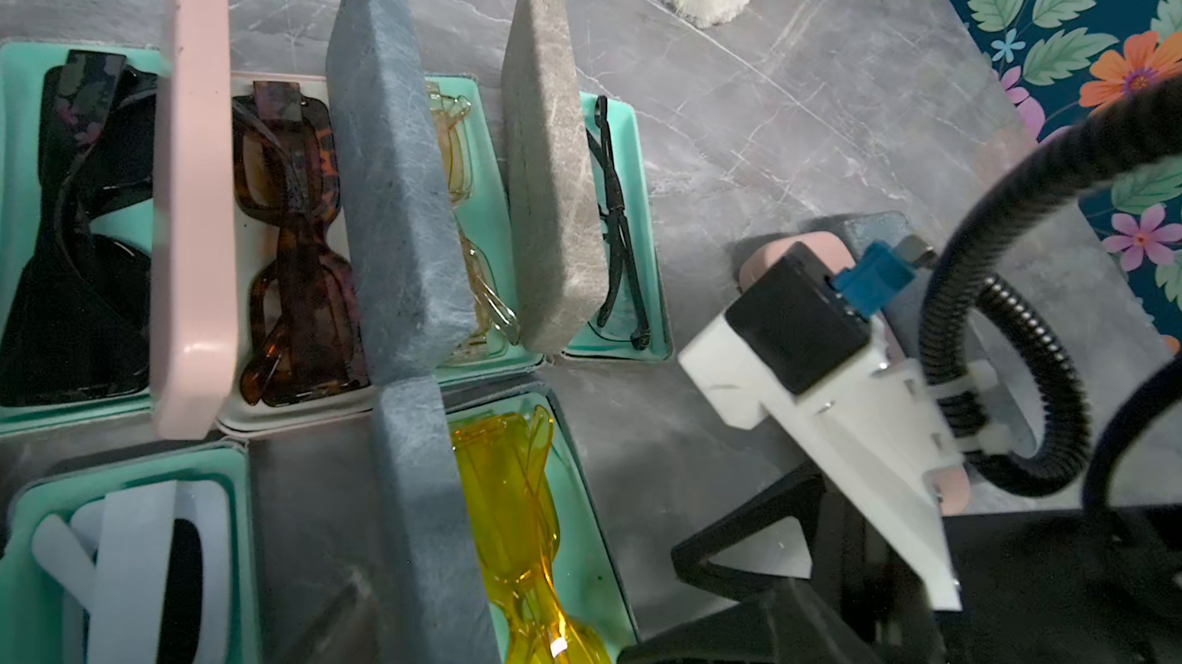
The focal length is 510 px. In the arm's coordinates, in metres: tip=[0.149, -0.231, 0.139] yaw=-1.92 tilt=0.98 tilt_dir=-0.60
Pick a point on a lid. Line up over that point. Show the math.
Lid: at (431, 568)
Going straight down, the gripper lands at: (473, 599)
Gap right in the image: about -0.024 m
Gap up in the image: about 0.008 m
Image right, in the arm's axes = (cos(yaw), sin(yaw)) = (cos(-1.92), sin(-1.92)) = (-0.342, -0.940)
Image up, in the arm's axes = (-sin(yaw), cos(yaw)) = (0.940, -0.342)
Move = gap right * image right + gap up * image up = -0.024 * (-0.342, -0.940) + 0.008 * (0.940, -0.342) = (0.016, 0.020) m
Goal = tip + move = (0.149, -0.231) + (0.016, 0.020) = (0.165, -0.211) m
Length of the move = sqrt(0.016^2 + 0.020^2) = 0.026 m
Lined up before the move (within 0.02 m)? 0.026 >= 0.02, so no
